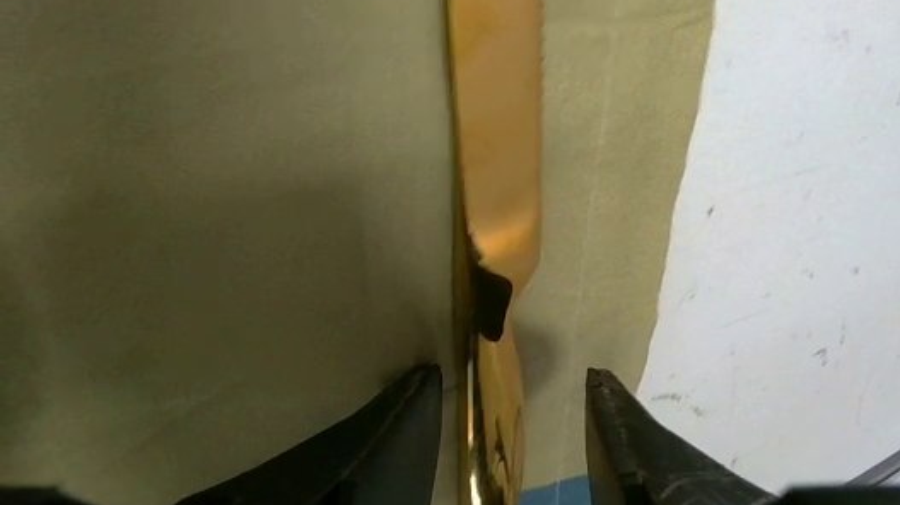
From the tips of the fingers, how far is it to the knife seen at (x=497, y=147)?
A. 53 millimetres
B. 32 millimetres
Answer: A
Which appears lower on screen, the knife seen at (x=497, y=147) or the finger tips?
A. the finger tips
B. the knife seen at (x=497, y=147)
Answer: A
